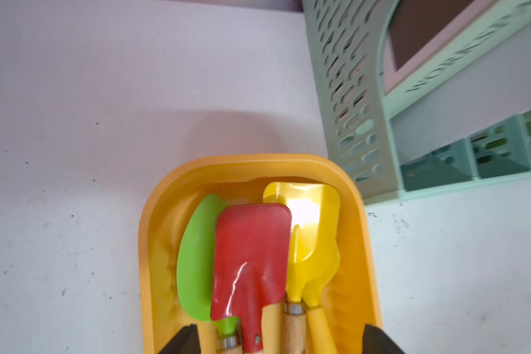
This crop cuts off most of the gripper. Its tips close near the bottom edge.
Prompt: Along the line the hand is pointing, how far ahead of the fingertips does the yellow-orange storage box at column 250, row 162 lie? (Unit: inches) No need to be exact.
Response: 4 in.

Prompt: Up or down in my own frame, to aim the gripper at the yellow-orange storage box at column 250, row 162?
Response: Up.

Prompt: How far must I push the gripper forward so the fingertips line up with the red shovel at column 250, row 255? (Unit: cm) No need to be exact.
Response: 9 cm.

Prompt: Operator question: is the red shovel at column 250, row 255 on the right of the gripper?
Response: No.

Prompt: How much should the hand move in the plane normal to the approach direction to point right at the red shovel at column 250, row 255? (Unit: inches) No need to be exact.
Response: Left: 1 in, down: 1 in.

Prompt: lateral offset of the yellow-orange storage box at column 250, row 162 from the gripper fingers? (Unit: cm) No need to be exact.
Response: Left: 2 cm.

